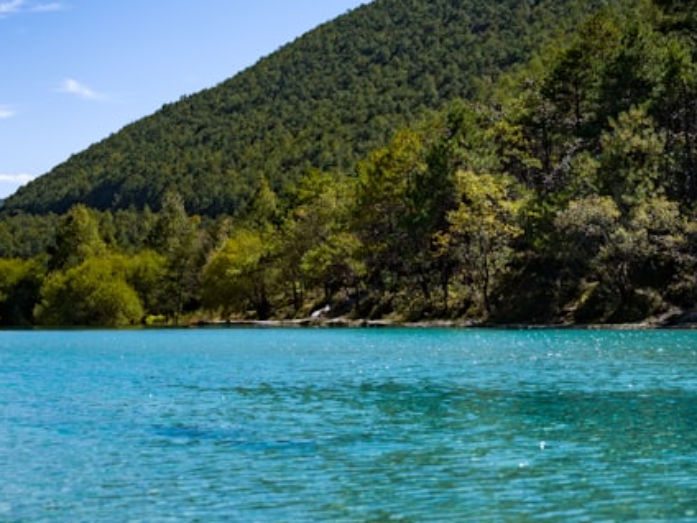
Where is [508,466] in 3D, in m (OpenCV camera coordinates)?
(3.55, 4.50, 24.78)

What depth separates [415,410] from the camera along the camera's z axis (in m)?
37.4

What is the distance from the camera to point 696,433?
2951 cm

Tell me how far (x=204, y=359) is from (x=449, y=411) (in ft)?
124

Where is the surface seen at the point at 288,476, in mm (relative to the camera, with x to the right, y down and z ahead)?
(-1238, 4542, 24305)

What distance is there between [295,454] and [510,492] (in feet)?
24.2

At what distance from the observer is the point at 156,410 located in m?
39.9

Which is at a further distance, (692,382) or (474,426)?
(692,382)

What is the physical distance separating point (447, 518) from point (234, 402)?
23.2 metres

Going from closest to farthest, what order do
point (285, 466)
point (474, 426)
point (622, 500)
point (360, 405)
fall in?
point (622, 500)
point (285, 466)
point (474, 426)
point (360, 405)

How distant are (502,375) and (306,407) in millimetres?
14361

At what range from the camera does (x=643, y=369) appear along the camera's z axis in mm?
51565

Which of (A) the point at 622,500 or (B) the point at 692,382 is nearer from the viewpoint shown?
(A) the point at 622,500

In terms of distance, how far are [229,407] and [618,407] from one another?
13434mm

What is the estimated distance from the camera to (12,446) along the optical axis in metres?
30.9

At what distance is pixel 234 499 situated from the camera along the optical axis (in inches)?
857

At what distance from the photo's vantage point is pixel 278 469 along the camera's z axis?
25237 millimetres

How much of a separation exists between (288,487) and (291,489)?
22 cm

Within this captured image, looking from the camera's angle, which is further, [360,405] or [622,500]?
[360,405]

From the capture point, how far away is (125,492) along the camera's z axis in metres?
22.9

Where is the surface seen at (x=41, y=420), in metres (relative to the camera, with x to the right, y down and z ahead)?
(-9.88, 5.11, 37.67)

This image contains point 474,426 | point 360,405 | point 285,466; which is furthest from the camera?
point 360,405

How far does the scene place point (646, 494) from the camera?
2100 cm
